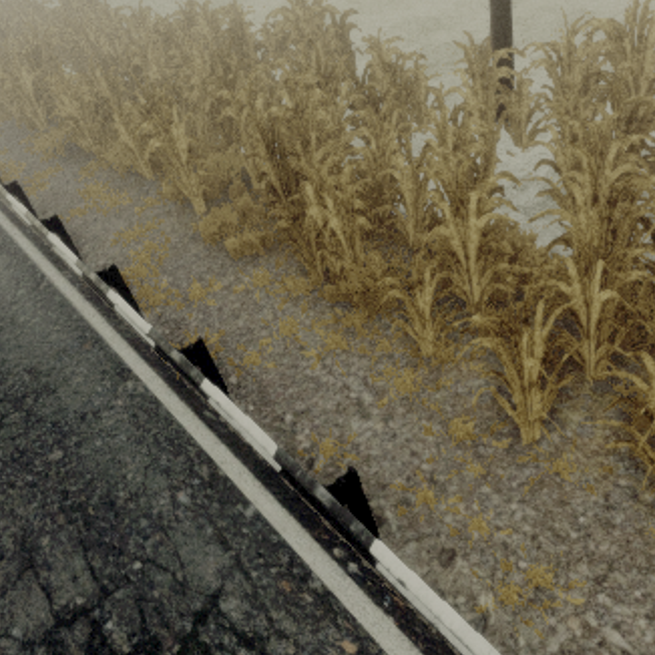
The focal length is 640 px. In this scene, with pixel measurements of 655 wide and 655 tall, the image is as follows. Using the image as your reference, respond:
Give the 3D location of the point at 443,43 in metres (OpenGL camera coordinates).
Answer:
(2.33, 5.83, -12.86)

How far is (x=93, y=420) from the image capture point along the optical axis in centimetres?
670

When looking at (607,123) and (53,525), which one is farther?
(607,123)

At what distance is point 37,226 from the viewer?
8425 millimetres

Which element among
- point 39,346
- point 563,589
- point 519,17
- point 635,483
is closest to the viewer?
point 563,589

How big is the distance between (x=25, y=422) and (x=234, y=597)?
126 inches

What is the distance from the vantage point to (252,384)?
688 centimetres

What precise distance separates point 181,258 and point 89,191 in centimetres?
333

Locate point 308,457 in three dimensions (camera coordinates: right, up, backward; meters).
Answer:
(-0.22, -1.11, -6.13)

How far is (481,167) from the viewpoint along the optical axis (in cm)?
767

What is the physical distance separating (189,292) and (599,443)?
4.77 metres

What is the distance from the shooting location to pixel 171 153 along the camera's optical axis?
866 centimetres

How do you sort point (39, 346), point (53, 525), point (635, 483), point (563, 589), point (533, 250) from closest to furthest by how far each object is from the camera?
point (563, 589), point (635, 483), point (53, 525), point (533, 250), point (39, 346)

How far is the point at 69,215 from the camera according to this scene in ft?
34.3

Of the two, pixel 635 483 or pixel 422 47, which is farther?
pixel 422 47

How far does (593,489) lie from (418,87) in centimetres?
652

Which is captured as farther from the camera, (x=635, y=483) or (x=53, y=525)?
(x=53, y=525)

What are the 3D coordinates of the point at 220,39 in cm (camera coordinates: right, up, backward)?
(-243, 660, -1364)

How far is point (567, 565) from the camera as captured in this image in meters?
5.14

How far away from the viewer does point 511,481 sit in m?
5.64

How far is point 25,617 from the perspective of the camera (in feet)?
17.4

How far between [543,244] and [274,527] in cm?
455

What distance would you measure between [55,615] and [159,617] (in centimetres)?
90
